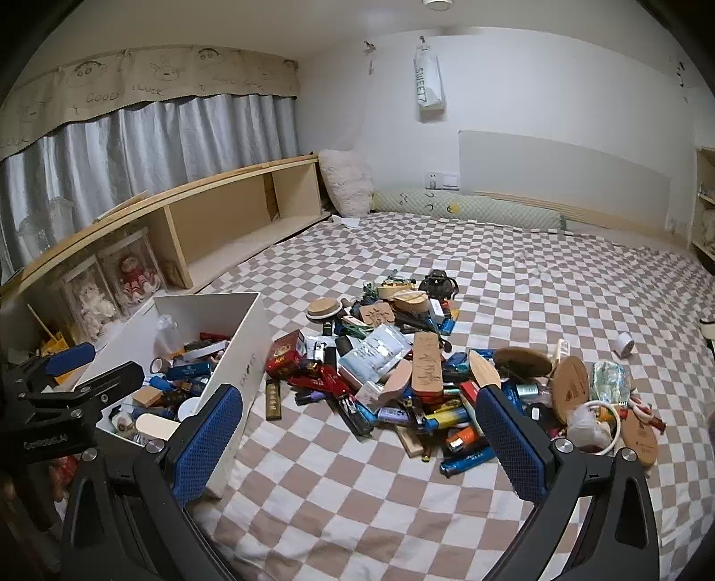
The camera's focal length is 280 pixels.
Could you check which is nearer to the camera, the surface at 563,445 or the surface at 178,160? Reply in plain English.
Of the surface at 178,160 and the surface at 563,445, the one nearer the lens is the surface at 563,445.
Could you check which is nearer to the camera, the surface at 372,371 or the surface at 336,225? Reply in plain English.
Of the surface at 336,225 and the surface at 372,371, the one nearer the lens is the surface at 372,371.
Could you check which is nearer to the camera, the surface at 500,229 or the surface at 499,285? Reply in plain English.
Of the surface at 499,285 and the surface at 500,229, the one nearer the lens is the surface at 499,285.
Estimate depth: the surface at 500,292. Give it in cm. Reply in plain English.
The photo places the surface at 500,292 at a depth of 59.1 centimetres.
